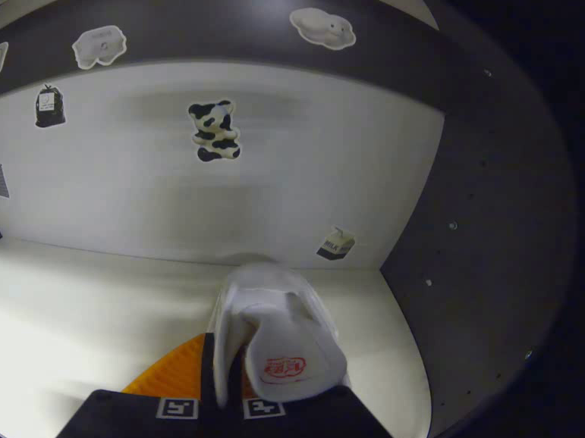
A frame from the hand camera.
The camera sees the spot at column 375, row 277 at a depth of 0.268 m.
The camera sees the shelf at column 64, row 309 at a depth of 0.120 m.
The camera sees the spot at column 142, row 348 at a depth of 0.126 m.
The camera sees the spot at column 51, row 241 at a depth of 0.164 m.
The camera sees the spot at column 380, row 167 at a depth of 0.199 m.
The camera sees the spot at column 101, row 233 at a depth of 0.176 m.
